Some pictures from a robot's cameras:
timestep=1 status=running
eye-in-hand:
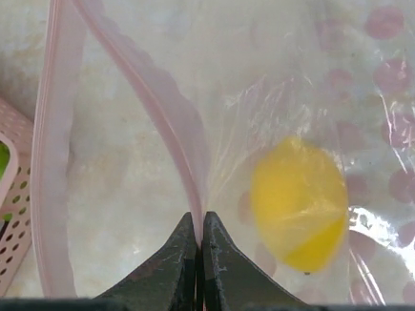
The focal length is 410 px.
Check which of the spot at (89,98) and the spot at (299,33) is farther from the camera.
The spot at (89,98)
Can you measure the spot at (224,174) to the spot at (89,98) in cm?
Approx. 15.5 centimetres
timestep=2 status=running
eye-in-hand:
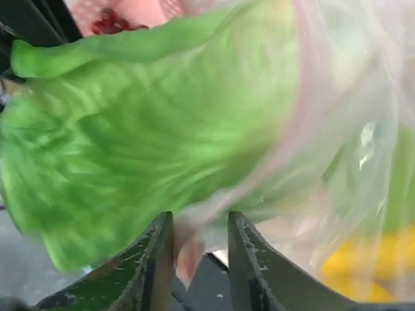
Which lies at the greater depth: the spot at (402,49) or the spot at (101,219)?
The spot at (402,49)
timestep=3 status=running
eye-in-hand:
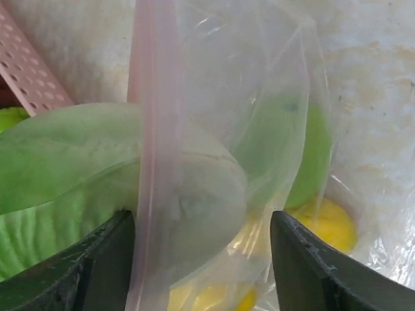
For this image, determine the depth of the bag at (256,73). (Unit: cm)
Approx. 34.3 centimetres
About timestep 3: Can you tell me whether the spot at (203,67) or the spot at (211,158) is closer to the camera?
The spot at (211,158)
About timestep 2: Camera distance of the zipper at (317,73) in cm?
Approx. 15.7 centimetres
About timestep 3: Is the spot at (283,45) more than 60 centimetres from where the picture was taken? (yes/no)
No
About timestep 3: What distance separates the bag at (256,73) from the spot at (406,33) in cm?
Approx. 11.7 centimetres
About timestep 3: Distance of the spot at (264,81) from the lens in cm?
Approx. 34.0 centimetres
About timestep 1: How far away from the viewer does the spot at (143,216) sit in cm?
Approx. 36.9 centimetres
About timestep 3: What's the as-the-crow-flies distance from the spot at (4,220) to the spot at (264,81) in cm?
Approx. 26.0 centimetres
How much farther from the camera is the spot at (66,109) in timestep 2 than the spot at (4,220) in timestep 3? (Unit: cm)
3.8 centimetres
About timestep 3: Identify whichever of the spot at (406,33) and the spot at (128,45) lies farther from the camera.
The spot at (128,45)
